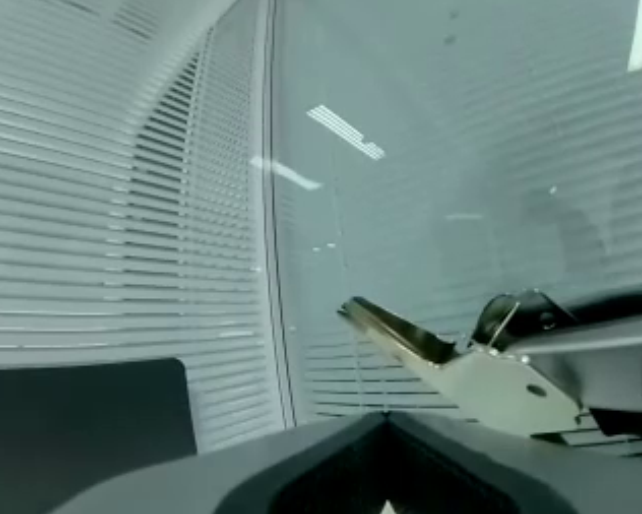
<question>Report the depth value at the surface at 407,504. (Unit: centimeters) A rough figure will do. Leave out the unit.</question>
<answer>9</answer>
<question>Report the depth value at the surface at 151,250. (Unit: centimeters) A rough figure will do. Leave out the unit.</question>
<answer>48</answer>
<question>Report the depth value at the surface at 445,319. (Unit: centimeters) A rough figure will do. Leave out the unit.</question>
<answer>42</answer>
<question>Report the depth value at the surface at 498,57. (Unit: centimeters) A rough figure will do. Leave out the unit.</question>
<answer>39</answer>
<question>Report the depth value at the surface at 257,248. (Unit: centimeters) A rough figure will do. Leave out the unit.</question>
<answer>63</answer>
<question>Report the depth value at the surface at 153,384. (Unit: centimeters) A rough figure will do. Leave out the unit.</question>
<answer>39</answer>
